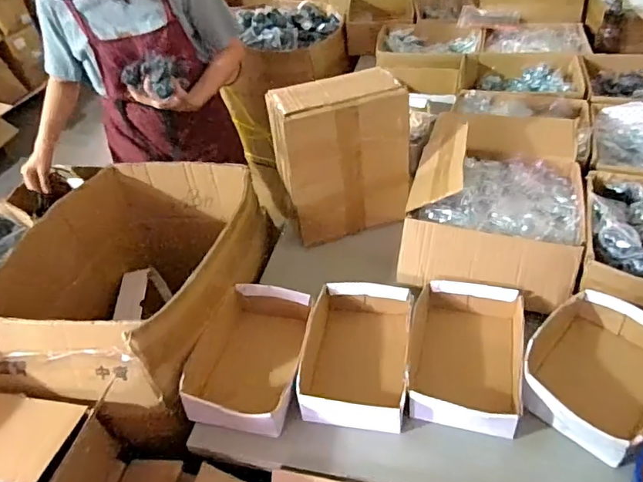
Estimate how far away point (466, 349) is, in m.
0.765
